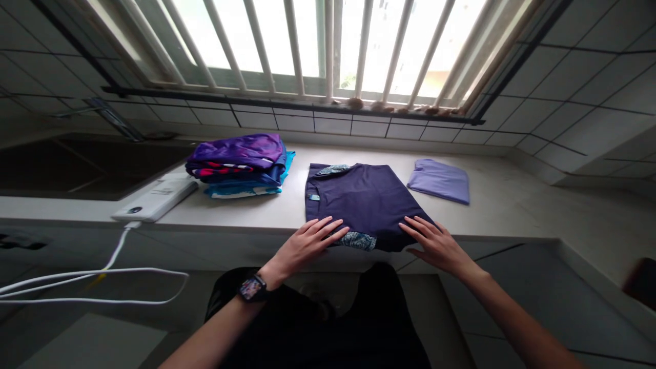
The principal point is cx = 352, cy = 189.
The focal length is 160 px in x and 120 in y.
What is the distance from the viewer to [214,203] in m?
0.384

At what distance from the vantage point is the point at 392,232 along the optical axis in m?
0.361

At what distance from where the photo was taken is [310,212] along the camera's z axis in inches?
15.13

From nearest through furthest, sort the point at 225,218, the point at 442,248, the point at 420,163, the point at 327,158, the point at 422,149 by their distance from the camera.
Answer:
1. the point at 442,248
2. the point at 225,218
3. the point at 420,163
4. the point at 327,158
5. the point at 422,149

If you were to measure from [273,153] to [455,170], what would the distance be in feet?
2.010

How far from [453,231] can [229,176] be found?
0.558m

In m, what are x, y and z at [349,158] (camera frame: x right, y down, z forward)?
(-0.013, -0.178, 0.691)

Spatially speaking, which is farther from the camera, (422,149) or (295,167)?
(422,149)

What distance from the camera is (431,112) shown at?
0.594 meters

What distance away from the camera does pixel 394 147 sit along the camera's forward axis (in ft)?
2.486

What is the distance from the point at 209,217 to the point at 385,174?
0.479 m

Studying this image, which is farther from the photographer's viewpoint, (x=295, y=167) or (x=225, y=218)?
(x=295, y=167)

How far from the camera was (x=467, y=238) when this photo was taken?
407mm

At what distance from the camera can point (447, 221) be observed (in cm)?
42.3

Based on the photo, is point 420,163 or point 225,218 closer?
point 225,218

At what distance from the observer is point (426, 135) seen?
67.8cm

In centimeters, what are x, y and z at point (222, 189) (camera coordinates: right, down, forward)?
(-31.3, -0.1, 38.7)

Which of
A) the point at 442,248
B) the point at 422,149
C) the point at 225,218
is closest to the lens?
the point at 442,248

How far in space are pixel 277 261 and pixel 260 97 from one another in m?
0.684

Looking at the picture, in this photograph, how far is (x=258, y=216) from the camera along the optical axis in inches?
14.81

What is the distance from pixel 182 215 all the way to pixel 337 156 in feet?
1.753

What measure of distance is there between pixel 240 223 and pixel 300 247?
0.541ft

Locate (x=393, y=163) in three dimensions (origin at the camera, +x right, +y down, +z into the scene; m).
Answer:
(0.162, -0.133, 0.632)
